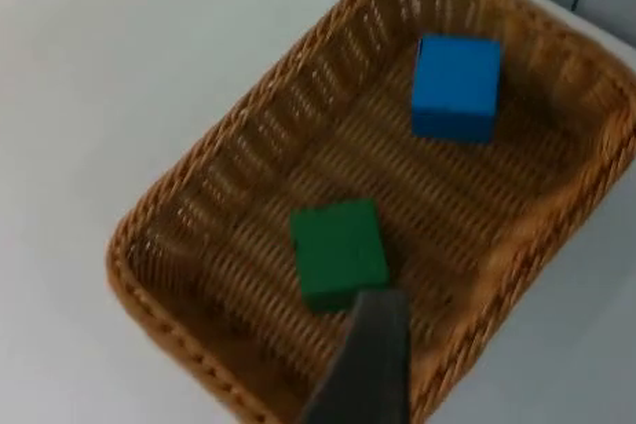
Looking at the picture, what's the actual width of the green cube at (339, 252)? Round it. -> Approximately 5cm.
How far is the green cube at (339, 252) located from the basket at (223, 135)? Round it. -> Approximately 10cm.
